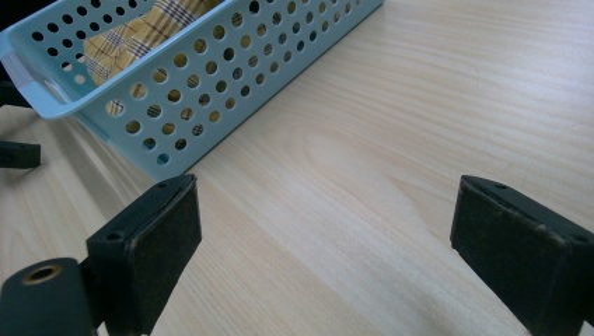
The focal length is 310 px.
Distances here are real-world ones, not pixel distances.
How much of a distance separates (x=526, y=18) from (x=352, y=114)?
15.6cm

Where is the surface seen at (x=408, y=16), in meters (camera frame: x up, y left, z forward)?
(0.136, -0.100, 0.271)

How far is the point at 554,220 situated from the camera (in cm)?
6.6

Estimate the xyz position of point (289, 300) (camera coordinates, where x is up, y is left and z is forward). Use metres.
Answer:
(-0.066, 0.004, 0.151)

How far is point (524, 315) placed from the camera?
0.070 metres

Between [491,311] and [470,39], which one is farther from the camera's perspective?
[470,39]

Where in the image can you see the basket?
(212, 105)

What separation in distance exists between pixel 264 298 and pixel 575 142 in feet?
0.607

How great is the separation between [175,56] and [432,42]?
0.193 m

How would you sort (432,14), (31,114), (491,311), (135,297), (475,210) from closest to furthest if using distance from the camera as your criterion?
(135,297) → (475,210) → (491,311) → (432,14) → (31,114)

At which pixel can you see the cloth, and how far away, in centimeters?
(142,31), 18.0 centimeters

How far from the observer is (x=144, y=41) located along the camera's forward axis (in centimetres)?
17.9

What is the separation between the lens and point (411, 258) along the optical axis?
0.487 ft

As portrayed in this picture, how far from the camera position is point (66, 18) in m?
0.289

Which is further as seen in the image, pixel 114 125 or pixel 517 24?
pixel 517 24

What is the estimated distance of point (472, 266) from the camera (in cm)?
8.6

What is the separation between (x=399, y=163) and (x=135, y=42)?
174 mm

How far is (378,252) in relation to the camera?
15.4 cm

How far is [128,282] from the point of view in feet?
0.198
